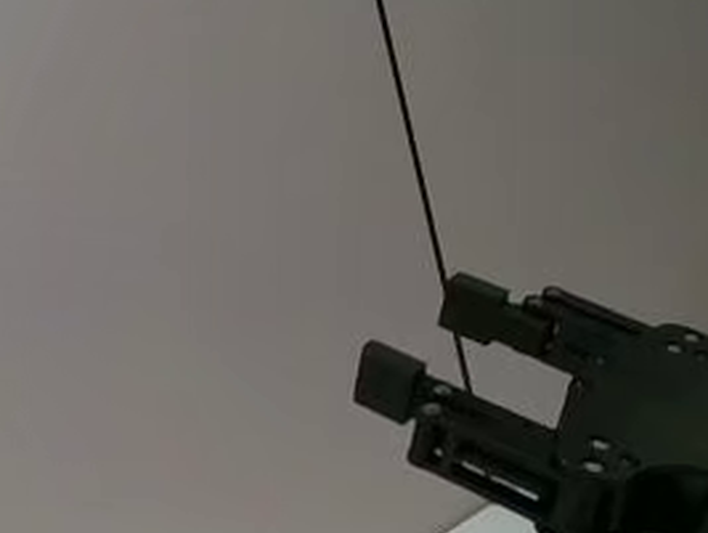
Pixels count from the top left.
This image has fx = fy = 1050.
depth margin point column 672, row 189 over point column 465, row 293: 0.33 m
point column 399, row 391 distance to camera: 0.28 m
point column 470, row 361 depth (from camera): 0.61 m
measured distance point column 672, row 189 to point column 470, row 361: 0.18 m
